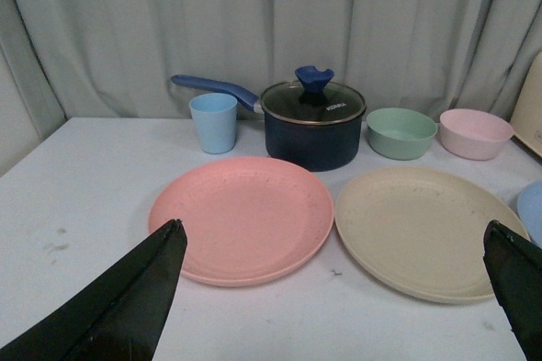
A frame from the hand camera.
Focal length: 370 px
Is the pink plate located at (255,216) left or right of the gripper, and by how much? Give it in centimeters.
Something like 5.8 cm left.
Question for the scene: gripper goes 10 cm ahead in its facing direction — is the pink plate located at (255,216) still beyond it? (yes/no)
yes
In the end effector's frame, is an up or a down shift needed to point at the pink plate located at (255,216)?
It's down in the gripper's frame.
